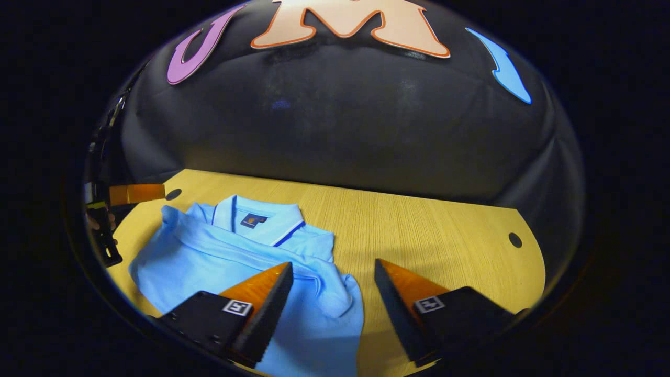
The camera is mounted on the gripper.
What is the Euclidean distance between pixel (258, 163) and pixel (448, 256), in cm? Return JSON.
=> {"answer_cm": 40.2}
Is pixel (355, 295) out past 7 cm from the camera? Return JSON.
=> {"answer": true}
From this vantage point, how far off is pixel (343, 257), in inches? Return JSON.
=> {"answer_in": 7.7}
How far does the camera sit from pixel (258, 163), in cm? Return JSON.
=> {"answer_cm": 33.2}
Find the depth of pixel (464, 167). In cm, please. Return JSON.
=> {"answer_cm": 26.7}
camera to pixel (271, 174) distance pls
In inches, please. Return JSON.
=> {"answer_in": 13.6}
